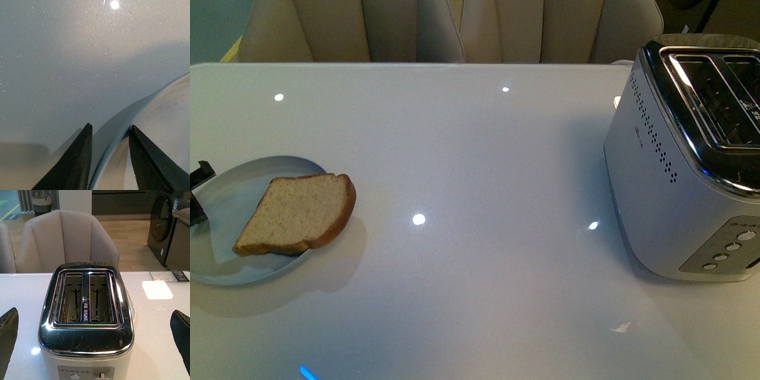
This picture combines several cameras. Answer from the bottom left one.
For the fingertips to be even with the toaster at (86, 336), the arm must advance 11.4 cm.
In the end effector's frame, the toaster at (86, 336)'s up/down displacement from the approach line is 14.8 cm down.
